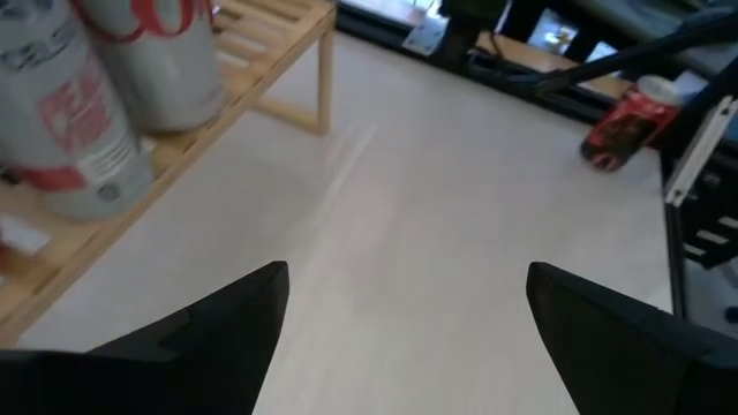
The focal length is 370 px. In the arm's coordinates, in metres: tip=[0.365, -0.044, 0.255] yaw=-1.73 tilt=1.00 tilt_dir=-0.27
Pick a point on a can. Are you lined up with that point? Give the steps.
Can: at (70, 149)
Going straight down, the gripper lands at: (334, 414)
Offset right in the image ≈ -0.140 m
Offset up in the image ≈ 0.070 m
Image right, in the arm's axes = (cos(yaw), sin(yaw)) = (cos(-1.73), sin(-1.73)) = (-0.159, -0.987)
Image up, in the arm's axes = (-sin(yaw), cos(yaw)) = (0.987, -0.159)
Move = offset right × image right + offset up × image up = -0.140 × (-0.159, -0.987) + 0.070 × (0.987, -0.159) = (0.091, 0.127) m
Goal = tip + move = (0.365, -0.044) + (0.091, 0.127) = (0.456, 0.083) m
Length of the move = √(0.091² + 0.127²) = 0.156 m
Lined up (within 0.02 m)? 0.156 ≥ 0.02, so no
